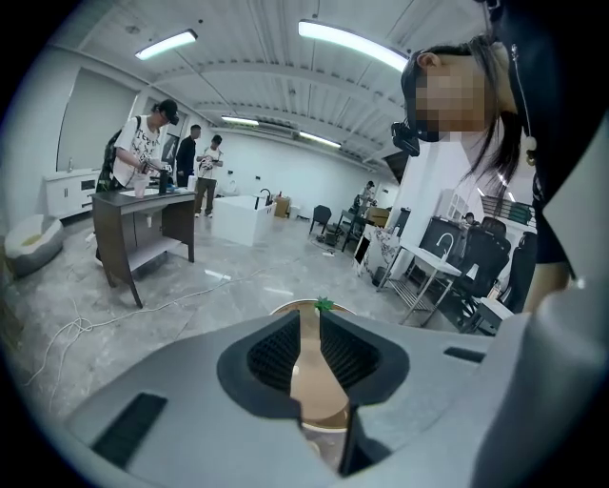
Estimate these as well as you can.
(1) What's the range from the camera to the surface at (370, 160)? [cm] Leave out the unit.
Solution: 408.6
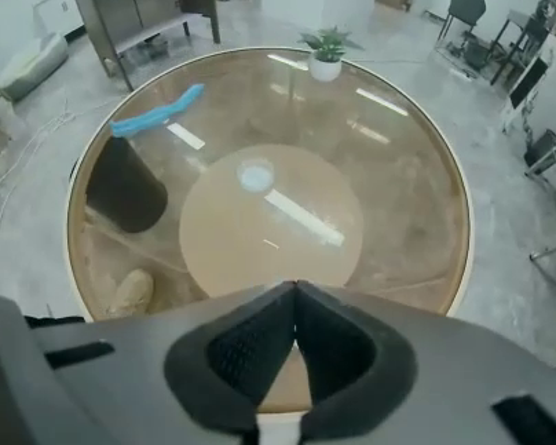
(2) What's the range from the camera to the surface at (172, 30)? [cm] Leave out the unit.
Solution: 128.4
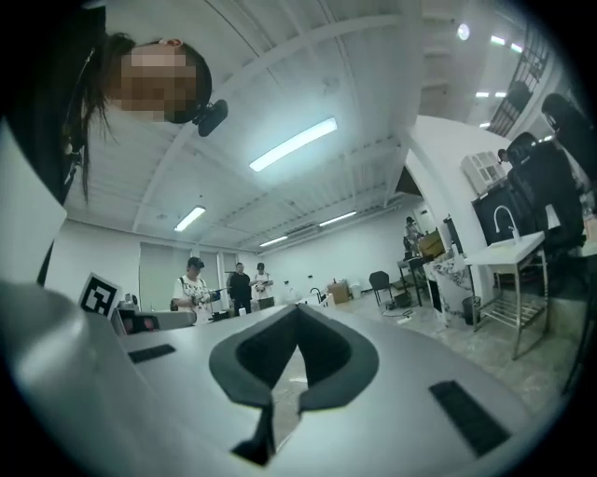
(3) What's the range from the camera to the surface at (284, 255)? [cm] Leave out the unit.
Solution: 500.2
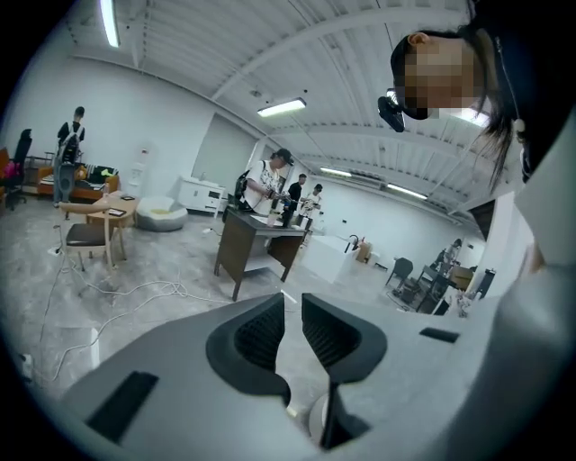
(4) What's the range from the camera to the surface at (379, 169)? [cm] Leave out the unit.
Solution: 313.5
